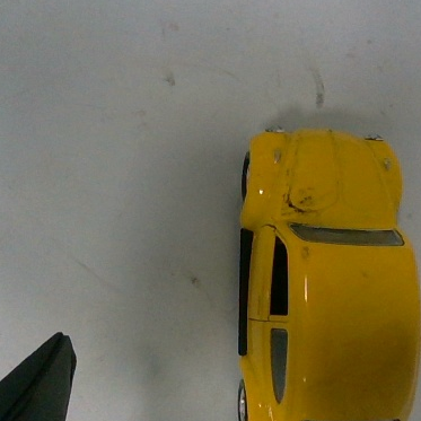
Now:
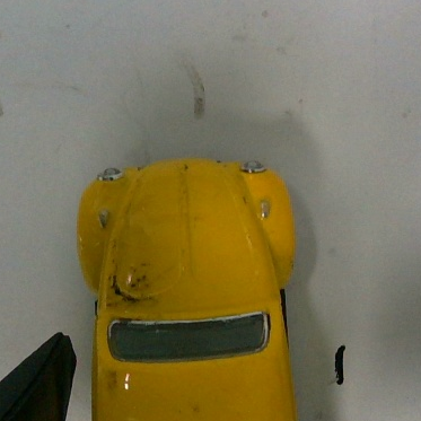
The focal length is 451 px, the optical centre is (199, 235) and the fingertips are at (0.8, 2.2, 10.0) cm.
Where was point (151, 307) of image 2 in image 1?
[315, 217]
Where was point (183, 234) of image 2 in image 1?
[337, 171]
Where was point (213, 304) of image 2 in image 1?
[358, 219]
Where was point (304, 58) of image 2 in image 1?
[395, 76]
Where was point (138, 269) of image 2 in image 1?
[305, 191]
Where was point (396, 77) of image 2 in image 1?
out of view
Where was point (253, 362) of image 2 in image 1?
[399, 250]
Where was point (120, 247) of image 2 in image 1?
[292, 175]
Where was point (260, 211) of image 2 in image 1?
[384, 166]
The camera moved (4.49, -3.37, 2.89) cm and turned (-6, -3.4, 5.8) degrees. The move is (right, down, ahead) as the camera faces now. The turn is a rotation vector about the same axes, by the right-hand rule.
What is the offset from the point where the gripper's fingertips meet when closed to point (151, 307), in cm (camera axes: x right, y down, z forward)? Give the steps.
Match in image 1: (315, 217)
Lens distortion: small
With the camera's turn undone = (315, 217) rotated by (6, 3.4, -5.8) degrees = (341, 155)
Parallax in x = 341 - 151 = 190 px
Pixels from centre = 341 - 199 = 142 px
Depth = (focal length · move right - pixels from centre · move ahead) / parallax = (451 · 4.49 - 142 · 2.89) / 190 = (2024.99 - 410.38) / 190 = 1614.61 / 190 = 8.5 cm
Right of the camera = (x - centre x) · depth / focal length = (151 - 199) · 8.5 / 451 = -0.9 cm
Down from the camera = (y - centre y) · depth / focal length = (307 - 235) · 8.5 / 451 = 1.4 cm
Offset = (right, down, depth) - fingertips = (-0.9, 1.4, 8.5) - (0.8, 2.2, 10.0) = (-1.7, -0.8, -1.5) cm
Is that point where the fingertips would close? maybe
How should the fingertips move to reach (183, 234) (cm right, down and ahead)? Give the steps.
Match in image 1: (337, 171)
Lens distortion: small
With the camera's turn undone = (337, 171) rotated by (6, 3.4, -5.8) degrees = (360, 104)
Parallax in x = 360 - 183 = 177 px
Pixels from centre = 360 - 199 = 161 px
Depth = (focal length · move right - pixels from centre · move ahead) / parallax = (451 · 4.49 - 161 · 2.89) / 177 = (2024.99 - 465.29) / 177 = 1559.7 / 177 = 8.8 cm
Right of the camera = (x - centre x) · depth / focal length = (183 - 199) · 8.8 / 451 = -0.3 cm
Down from the camera = (y - centre y) · depth / focal length = (234 - 235) · 8.8 / 451 = 0.0 cm
Offset = (right, down, depth) - fingertips = (-0.3, 0.0, 8.8) - (0.8, 2.2, 10.0) = (-1.1, -2.2, -1.2) cm
Is that point where the fingertips would close? no
